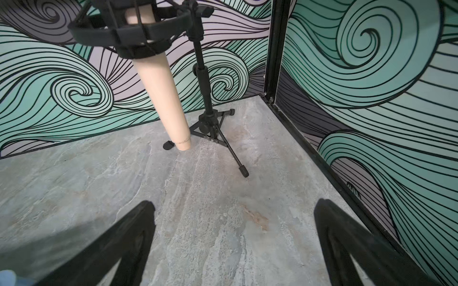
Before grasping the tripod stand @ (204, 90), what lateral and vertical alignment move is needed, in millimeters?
Left by 51 mm, up by 35 mm
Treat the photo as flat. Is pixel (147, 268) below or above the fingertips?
Below
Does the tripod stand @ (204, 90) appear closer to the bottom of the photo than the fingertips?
No
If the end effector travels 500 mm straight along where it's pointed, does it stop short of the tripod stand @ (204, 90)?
No
